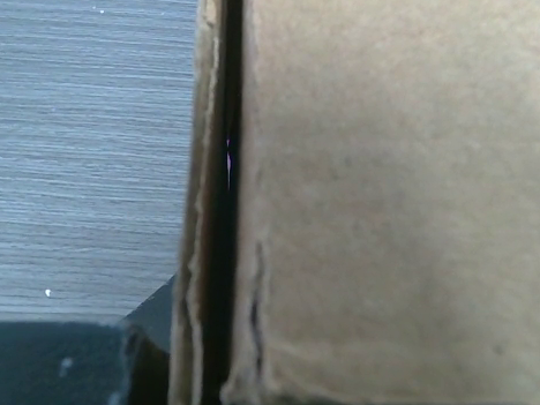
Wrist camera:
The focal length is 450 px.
* **the point at (129, 259) depth value:** 0.215 meters
* **the point at (21, 205) z-depth:** 0.220 meters
* **the point at (396, 219) z-depth:** 0.042 meters
* **measured depth of the point at (51, 24):** 0.277 meters
* **sensor-to-point at (6, 67) distance:** 0.258 meters
* **camera range to the point at (55, 156):** 0.235 meters
